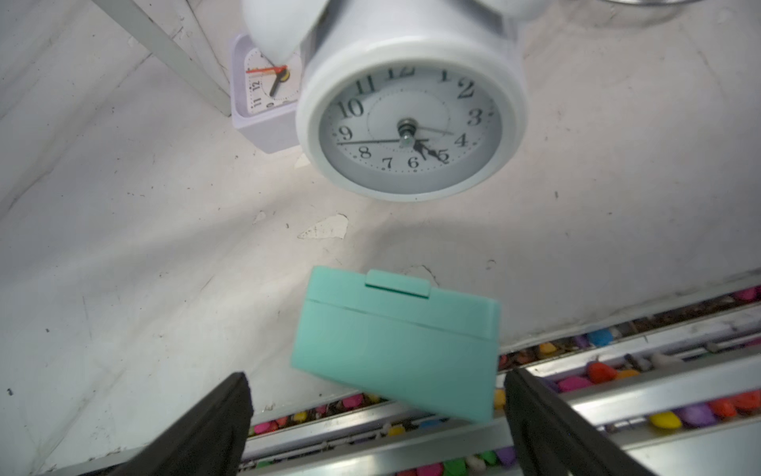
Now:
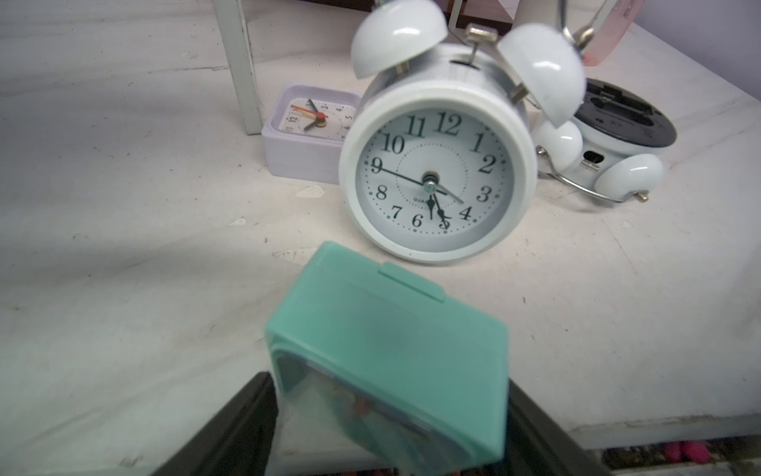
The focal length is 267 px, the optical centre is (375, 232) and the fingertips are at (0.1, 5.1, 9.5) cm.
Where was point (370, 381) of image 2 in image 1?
[378, 389]
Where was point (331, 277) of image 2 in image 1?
[328, 304]
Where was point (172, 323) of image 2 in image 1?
[251, 317]
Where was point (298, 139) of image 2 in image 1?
[267, 116]
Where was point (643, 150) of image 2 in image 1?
out of view
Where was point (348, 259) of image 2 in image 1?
[335, 279]
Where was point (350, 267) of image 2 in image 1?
[339, 289]
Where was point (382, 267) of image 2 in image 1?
[368, 279]
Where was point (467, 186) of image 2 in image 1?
[451, 116]
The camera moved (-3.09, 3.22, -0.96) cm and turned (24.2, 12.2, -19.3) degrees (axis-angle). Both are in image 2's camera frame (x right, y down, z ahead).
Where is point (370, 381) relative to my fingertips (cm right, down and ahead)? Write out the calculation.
In image 1: (378, 389)
Lens distortion: small
Without the rotation = (378, 389) rotated by (-24.2, -12.2, 19.3) degrees = (199, 598)
Shift in y = 598 - 381 = 217 px
Pixels from centre = 598 - 232 = 366 px
Depth = (focal length × move down - pixels from centre × move ahead) / shift = (267 × 3.22 - 366 × (-0.96)) / 217 = (859.74 - (-351.36)) / 217 = 1211.1 / 217 = 5.6 cm
Right of the camera ≈ -0.1 cm
Down from the camera ≈ 2.9 cm
Offset = (right, down, depth) - fingertips = (-0.1, 2.9, 5.6) - (0.1, 5.1, 9.5) = (-0.2, -2.2, -3.9) cm
Is that point where the fingertips would close? no
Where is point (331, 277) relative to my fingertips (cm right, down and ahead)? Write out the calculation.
In image 1: (328, 304)
Lens distortion: small
Without the rotation = (328, 304) rotated by (-24.2, -12.2, 19.3) degrees = (195, 421)
Shift in y = 421 - 277 = 144 px
Pixels from centre = 421 - 232 = 189 px
Depth = (focal length × move down - pixels from centre × move ahead) / shift = (267 × 3.22 - 189 × (-0.96)) / 144 = (859.74 - (-181.44)) / 144 = 1041.18 / 144 = 7.2 cm
Right of the camera = (x - centre x) × depth / focal length = (331 - 375) × 7.2 / 267 = -1.2 cm
Down from the camera = (y - centre y) × depth / focal length = (277 - 232) × 7.2 / 267 = 1.2 cm
Offset = (right, down, depth) - fingertips = (-1.2, 1.2, 7.2) - (0.1, 5.1, 9.5) = (-1.3, -3.9, -2.3) cm
Is that point where the fingertips would close? no
